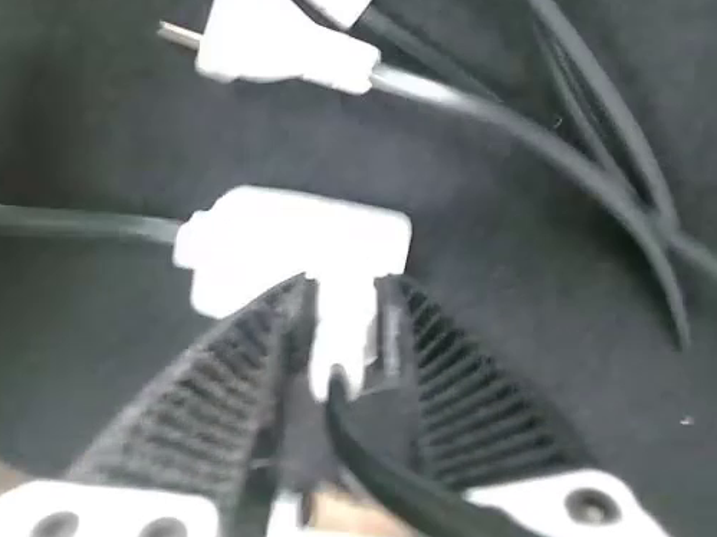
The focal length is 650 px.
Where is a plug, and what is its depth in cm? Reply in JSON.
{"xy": [259, 38], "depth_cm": 15.0}
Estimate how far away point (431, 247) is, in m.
0.18
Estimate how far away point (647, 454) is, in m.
0.20
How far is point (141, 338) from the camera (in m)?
0.19
